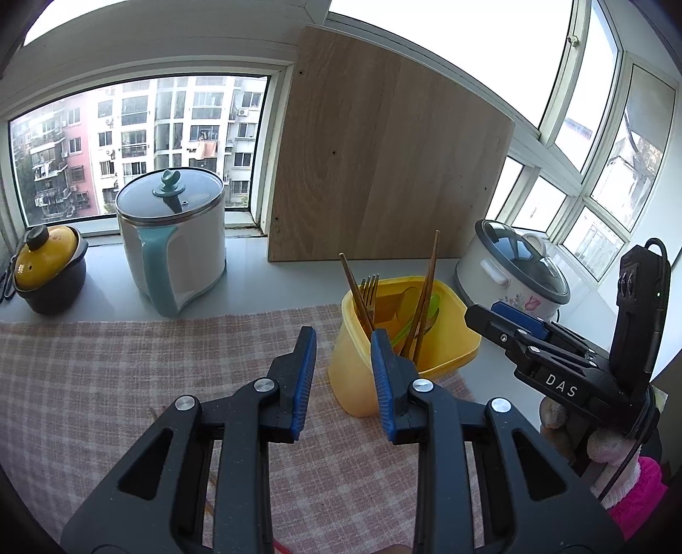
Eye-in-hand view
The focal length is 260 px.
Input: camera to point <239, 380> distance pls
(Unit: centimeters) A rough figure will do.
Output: about 28 cm
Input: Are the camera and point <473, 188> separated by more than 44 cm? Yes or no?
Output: yes
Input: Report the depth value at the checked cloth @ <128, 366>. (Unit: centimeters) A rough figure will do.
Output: about 23 cm
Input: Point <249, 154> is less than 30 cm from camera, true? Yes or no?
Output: no
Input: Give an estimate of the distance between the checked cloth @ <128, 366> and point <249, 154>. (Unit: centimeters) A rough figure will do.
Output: about 43 cm
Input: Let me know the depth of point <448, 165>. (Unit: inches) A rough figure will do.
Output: about 19 in
